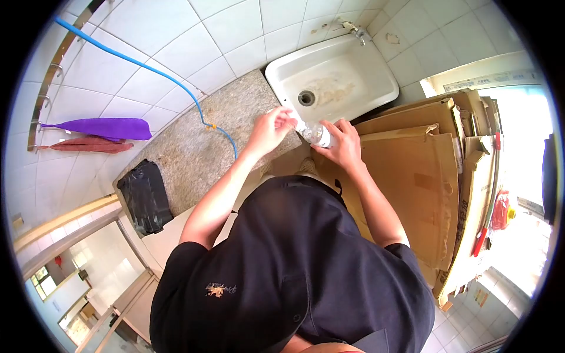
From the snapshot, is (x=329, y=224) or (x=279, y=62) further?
(x=279, y=62)

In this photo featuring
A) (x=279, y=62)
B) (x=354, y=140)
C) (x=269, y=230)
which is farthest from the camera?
(x=279, y=62)

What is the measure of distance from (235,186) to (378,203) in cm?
35.9

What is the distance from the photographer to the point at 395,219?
389mm

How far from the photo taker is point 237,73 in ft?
2.09

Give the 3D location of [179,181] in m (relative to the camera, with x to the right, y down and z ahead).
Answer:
(-0.476, -0.003, 0.768)

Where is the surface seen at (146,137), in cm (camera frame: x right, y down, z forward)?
(-48.9, -16.4, 51.4)

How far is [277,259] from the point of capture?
0.784 feet

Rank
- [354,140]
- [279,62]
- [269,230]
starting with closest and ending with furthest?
[269,230], [354,140], [279,62]

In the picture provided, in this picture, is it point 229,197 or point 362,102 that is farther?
point 362,102

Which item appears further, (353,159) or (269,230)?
(353,159)

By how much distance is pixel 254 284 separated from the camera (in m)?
0.20

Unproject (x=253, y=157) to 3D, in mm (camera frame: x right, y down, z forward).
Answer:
(-59, -56, 409)

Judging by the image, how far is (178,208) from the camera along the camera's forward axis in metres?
0.80

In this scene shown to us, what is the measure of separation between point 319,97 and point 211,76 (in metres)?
0.57

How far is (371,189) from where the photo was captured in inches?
16.83

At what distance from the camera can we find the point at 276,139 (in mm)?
401

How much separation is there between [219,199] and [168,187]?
0.57 meters

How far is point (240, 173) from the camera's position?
1.344 feet

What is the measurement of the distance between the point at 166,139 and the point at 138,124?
10.59 inches

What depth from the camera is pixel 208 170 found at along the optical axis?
2.513ft

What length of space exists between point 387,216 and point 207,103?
2.620 feet

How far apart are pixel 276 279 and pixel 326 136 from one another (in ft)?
1.19
